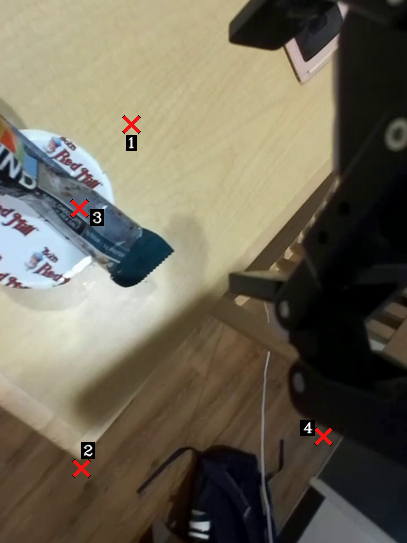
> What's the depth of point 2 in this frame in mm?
1339 millimetres.
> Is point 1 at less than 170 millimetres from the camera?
No.
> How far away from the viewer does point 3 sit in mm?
237 millimetres.
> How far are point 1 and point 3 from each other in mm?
150 millimetres.
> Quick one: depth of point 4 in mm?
2168 millimetres.
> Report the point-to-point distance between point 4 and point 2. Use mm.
1305 millimetres.
